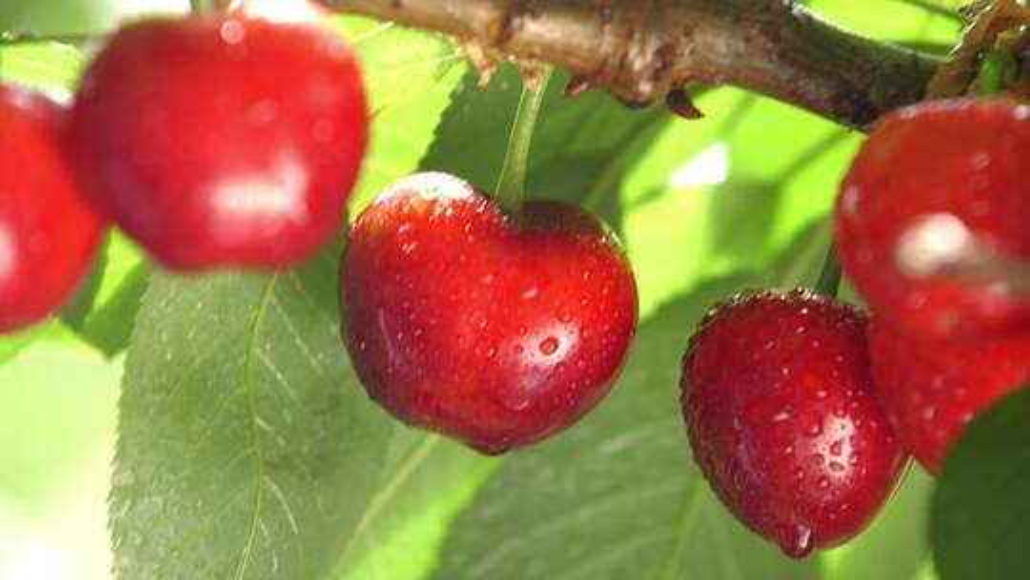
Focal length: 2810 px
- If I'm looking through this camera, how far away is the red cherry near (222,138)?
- 19.9 cm
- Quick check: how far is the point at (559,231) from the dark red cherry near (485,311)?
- 1.2 cm
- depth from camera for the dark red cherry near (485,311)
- 26.5 cm
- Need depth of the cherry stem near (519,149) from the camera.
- 27.6 cm
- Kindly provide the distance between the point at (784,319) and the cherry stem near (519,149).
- 3.1 cm
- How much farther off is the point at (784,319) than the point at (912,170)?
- 4.0 cm
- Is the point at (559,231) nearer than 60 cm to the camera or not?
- yes
